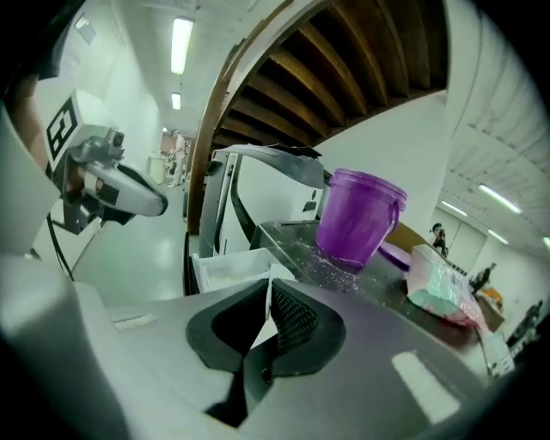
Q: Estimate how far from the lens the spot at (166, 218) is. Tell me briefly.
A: Close to 64.6 inches.
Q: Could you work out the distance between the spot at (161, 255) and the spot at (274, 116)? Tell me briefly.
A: Straight line: 73.6 inches.
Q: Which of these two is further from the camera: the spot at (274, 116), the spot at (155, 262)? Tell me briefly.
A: The spot at (274, 116), it's more distant.
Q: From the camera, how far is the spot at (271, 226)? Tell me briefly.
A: Its depth is about 11.7 inches.
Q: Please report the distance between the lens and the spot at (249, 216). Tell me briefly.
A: 22.1 inches or so.
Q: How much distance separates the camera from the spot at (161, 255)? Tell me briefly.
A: Depth: 40.5 inches.
